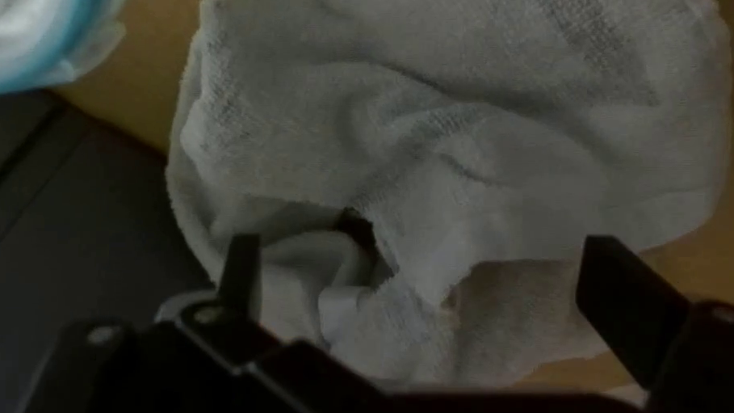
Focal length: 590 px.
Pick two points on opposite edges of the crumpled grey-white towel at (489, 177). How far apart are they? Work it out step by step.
Actual span ≈ 19.0 cm
Edge pixels: (165, 177), (726, 177)
Span in pixels = 726 − 165 = 561 px
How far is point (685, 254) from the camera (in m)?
0.242
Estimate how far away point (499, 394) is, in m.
0.096
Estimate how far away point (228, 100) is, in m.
0.174
